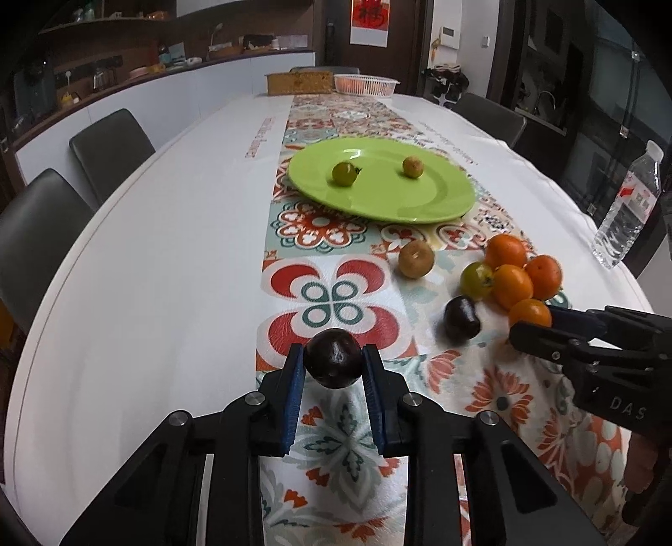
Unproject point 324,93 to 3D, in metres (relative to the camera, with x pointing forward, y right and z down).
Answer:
(0.800, -0.033, -0.746)

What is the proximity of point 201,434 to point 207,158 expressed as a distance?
0.422 metres

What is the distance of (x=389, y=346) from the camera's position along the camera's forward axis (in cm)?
15.5

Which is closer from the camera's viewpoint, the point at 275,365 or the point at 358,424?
the point at 358,424

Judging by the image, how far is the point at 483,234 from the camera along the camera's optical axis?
235mm

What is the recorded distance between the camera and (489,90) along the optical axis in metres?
1.221

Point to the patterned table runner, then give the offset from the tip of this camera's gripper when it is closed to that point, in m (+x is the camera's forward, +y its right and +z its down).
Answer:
(336,303), offset (0.045, 0.002, -0.023)

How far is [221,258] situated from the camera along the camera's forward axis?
20.1cm

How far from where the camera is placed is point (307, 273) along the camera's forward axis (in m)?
0.192

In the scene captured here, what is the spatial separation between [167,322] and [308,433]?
12.5 centimetres

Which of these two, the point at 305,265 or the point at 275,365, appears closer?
the point at 275,365

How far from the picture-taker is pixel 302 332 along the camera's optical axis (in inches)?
6.30

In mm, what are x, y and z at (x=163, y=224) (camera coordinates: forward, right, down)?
(236, -187, -67)

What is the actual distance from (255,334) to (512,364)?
0.177 meters

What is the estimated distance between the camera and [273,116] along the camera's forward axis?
526 millimetres

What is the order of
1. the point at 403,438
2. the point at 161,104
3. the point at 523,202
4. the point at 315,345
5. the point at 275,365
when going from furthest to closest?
the point at 161,104
the point at 523,202
the point at 275,365
the point at 315,345
the point at 403,438

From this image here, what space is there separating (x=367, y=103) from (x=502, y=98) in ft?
4.982

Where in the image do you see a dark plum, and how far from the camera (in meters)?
[333, 358], 0.107 meters

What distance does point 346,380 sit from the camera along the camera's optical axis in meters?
0.109
